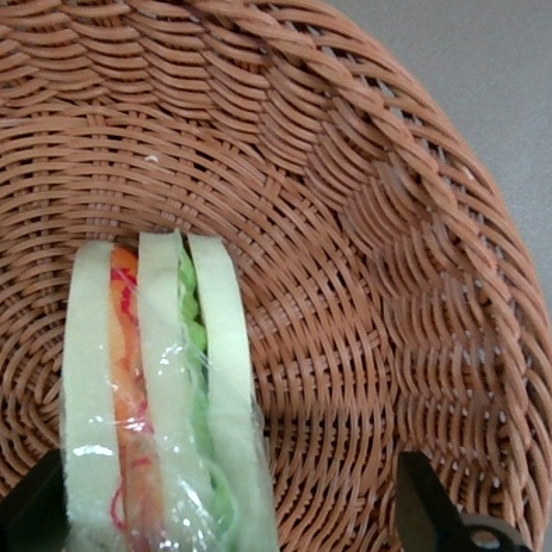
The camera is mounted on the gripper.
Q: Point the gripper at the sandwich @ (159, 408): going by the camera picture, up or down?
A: Up.
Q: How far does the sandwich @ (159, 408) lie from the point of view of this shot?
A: 5.6 inches.
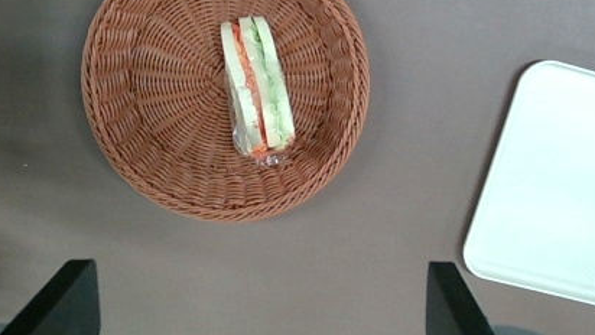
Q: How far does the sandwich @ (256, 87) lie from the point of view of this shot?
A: 21.5 inches.
